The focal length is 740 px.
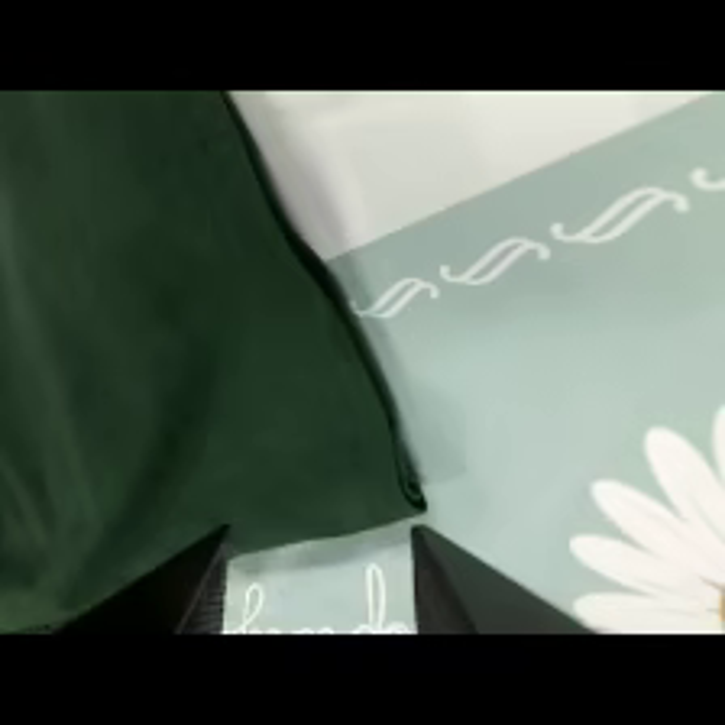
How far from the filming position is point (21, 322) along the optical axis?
34.6cm

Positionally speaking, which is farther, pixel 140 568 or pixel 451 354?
pixel 140 568

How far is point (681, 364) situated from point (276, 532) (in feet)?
0.552

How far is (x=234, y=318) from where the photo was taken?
0.277 meters

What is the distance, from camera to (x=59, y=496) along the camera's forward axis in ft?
1.218

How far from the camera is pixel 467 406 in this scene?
23.7 centimetres

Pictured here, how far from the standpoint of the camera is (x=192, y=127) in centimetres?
25.7

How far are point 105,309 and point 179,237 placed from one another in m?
0.057

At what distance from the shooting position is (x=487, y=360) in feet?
0.749

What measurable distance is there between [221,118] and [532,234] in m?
0.112

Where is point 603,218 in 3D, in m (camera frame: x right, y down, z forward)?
(0.076, -0.049, 0.195)

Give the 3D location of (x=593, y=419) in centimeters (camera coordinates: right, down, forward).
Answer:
(8.1, 0.5, 21.5)

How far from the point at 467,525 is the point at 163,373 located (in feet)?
0.454

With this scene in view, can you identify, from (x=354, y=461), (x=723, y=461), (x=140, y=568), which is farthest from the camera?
(x=140, y=568)

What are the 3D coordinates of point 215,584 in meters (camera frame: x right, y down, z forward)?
(-0.023, 0.042, 0.173)

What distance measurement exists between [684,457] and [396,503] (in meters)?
0.096

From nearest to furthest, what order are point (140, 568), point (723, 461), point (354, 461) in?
point (723, 461)
point (354, 461)
point (140, 568)

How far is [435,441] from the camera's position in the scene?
9.81 inches

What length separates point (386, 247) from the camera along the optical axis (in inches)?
9.28

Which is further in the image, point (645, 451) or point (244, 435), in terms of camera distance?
point (244, 435)

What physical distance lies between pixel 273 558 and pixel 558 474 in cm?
13.5

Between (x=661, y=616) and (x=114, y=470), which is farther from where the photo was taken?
(x=114, y=470)

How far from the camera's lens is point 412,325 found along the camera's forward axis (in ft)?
0.785
